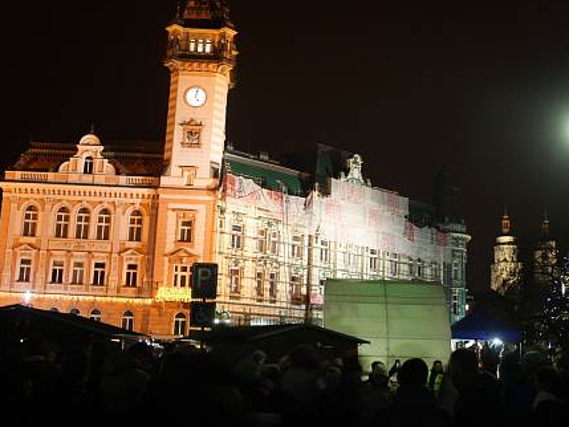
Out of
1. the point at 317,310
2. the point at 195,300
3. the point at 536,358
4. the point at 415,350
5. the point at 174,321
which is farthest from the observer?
the point at 317,310

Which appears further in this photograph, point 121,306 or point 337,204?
point 337,204

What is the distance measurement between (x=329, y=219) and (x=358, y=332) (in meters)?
40.3

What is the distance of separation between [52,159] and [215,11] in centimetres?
1619

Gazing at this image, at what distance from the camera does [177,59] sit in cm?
5468

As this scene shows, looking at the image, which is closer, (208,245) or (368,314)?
(368,314)

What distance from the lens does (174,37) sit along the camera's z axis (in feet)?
182

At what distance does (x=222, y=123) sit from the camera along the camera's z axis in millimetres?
54590

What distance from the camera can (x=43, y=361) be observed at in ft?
25.0

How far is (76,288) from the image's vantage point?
52.6 m

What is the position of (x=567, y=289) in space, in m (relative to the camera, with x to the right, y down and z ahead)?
(13.54, 3.66, 35.07)

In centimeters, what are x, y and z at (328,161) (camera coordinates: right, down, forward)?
(408, -488, 6946)

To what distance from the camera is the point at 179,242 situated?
51938mm

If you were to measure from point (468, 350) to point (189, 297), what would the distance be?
44.1 meters

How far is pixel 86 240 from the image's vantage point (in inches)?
2093

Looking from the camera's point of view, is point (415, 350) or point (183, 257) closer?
point (415, 350)

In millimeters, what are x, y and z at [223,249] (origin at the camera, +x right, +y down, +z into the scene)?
(-4327, 2596, 53482)

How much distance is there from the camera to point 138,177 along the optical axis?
53.8m

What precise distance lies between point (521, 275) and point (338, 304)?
97.4 ft

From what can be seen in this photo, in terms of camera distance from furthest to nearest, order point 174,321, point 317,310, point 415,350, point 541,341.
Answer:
point 317,310
point 174,321
point 541,341
point 415,350

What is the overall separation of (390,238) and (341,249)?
752cm

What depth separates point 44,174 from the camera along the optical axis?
5399 cm

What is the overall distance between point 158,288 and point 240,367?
145ft
